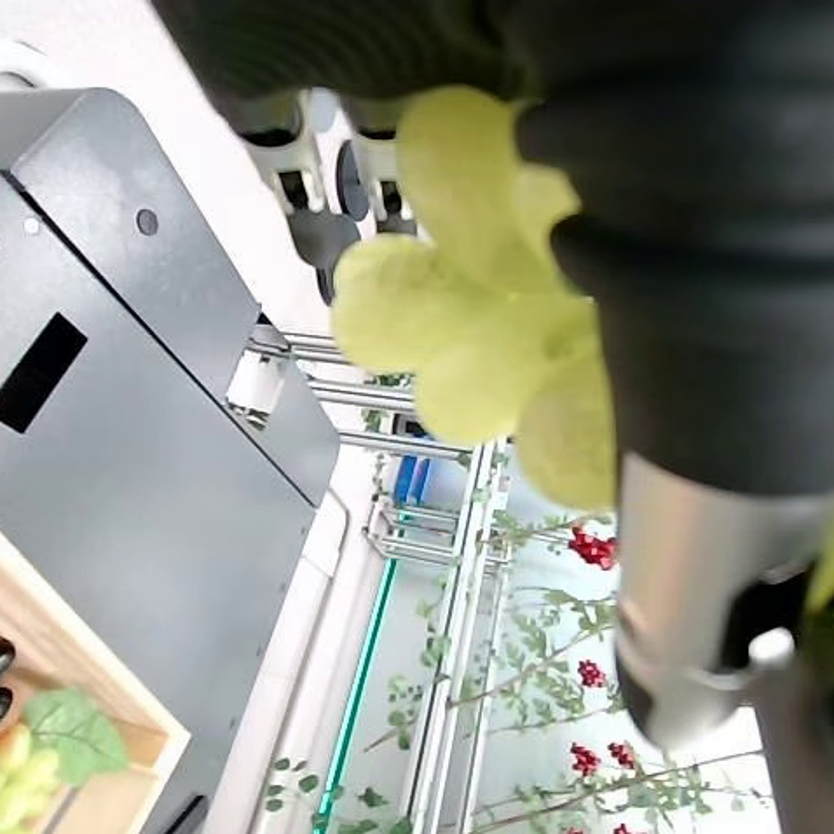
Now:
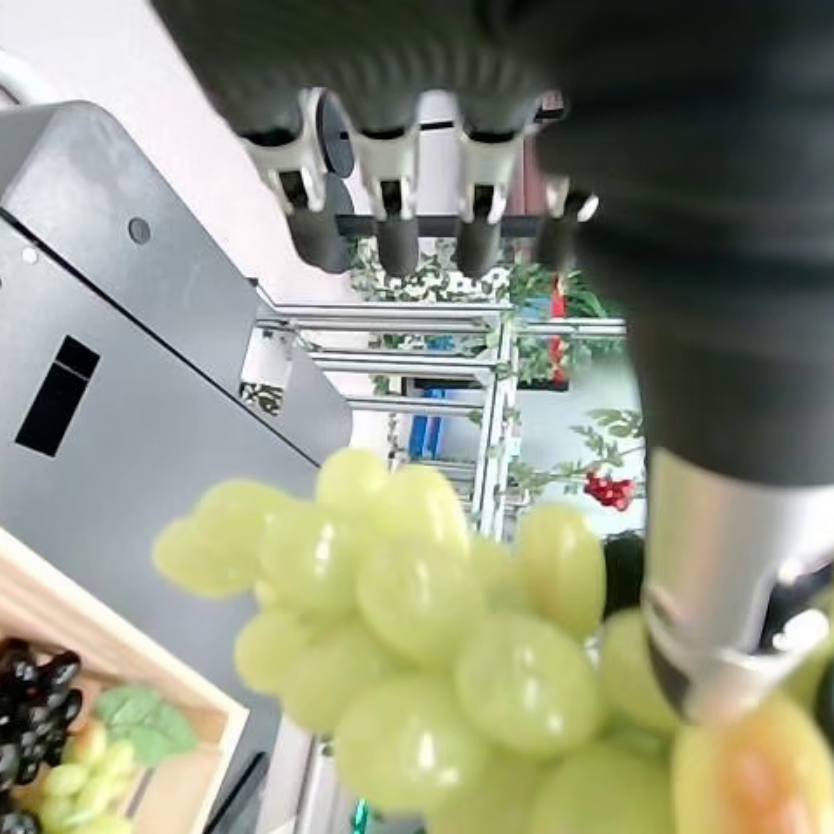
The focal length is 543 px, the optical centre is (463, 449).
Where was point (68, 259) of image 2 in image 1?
[71, 236]
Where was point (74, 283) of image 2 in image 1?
[72, 261]
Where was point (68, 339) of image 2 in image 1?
[58, 316]
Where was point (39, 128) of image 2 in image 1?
[62, 107]
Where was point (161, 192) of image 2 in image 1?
[175, 190]
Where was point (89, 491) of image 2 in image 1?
[55, 475]
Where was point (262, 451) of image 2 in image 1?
[243, 462]
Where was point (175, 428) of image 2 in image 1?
[156, 424]
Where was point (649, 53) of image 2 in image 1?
on the gripper
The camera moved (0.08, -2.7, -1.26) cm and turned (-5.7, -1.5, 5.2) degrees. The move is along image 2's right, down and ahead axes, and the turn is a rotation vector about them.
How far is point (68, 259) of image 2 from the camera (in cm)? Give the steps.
Match in image 1: (71, 236)
Lens distortion: small
Corrected for the turn = (71, 236) rotated by (5.7, 1.5, -5.2) degrees = (56, 213)
Parallax in y = 213 - 259 = -46 px
Pixels from centre = 213 - 449 = -236 px
Depth = (focal length * move down - pixels from centre * move ahead) / parallax = (543 * (-2.7) - (-236) * (-1.26)) / (-46) = (-1466.1 - 297.36) / (-46) = -1763.46 / (-46) = 38.3 cm
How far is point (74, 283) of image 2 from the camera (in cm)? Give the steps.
Match in image 1: (72, 261)
Lens distortion: small
Corrected for the turn = (72, 261) rotated by (5.7, 1.5, -5.2) degrees = (61, 239)
Parallax in y = 239 - 283 = -44 px
Pixels from centre = 239 - 449 = -210 px
Depth = (focal length * move down - pixels from centre * move ahead) / parallax = (543 * (-2.7) - (-210) * (-1.26)) / (-44) = (-1466.1 - 264.6) / (-44) = -1730.7 / (-44) = 39.3 cm
